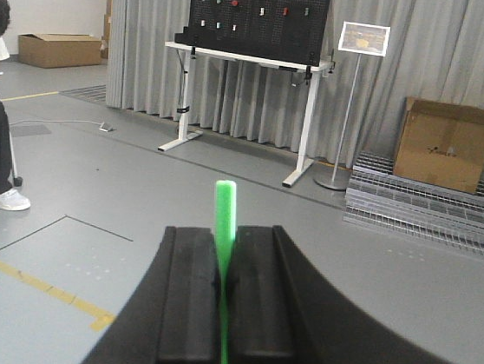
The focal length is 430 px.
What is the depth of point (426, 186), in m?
2.73
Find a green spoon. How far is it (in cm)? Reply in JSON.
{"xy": [224, 211], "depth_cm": 10.2}
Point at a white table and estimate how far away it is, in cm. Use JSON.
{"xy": [245, 57], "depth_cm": 291.3}
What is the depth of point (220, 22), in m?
2.96
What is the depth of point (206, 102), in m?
3.90
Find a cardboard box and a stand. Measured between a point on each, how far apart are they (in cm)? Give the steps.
Cardboard box: at (445, 145), depth: about 264.9 cm
Stand: at (363, 39), depth: about 275.2 cm
Difference across the image: about 82.4 cm
Depth difference = 275.2 - 264.9 = 10.3 cm
Distance = sqrt(difference across the image^2 + depth difference^2) = sqrt(82.4^2 + 10.3^2) = 83.0 cm
